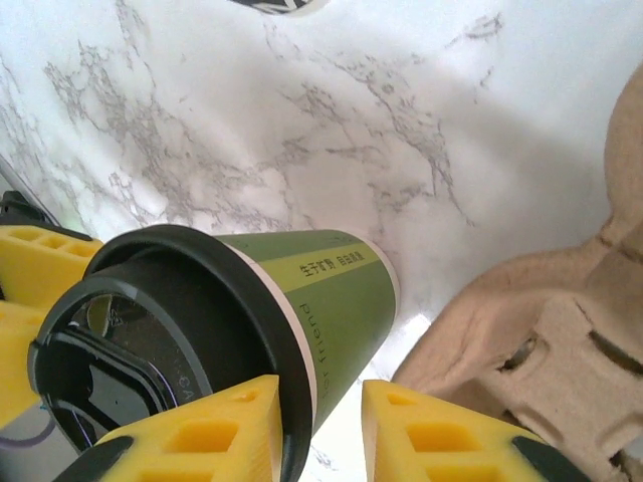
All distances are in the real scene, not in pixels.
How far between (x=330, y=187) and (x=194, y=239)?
0.11 meters

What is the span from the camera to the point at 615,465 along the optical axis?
0.14m

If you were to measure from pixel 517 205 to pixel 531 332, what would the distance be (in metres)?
0.05

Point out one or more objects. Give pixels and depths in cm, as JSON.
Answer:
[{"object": "coffee", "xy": [332, 291], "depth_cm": 12.8}]

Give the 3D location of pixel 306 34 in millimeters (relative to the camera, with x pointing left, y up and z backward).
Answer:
(7, 105, -196)

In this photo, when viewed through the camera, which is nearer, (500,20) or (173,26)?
(500,20)

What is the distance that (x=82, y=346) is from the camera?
11.3 cm

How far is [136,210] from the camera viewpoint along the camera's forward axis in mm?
289

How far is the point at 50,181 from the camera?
347 millimetres

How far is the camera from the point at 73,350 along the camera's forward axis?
0.12 m

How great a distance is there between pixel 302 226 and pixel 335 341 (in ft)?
0.35

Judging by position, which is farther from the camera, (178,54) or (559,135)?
(178,54)

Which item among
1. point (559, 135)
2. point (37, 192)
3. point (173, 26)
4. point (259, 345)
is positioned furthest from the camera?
point (37, 192)

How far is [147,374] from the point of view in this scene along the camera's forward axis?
102 millimetres

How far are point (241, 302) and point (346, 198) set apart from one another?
114mm

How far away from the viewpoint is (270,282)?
105 mm

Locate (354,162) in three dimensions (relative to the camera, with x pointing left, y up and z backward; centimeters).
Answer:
(-1.6, 4.0, -19.4)

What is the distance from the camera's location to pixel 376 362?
20.4cm
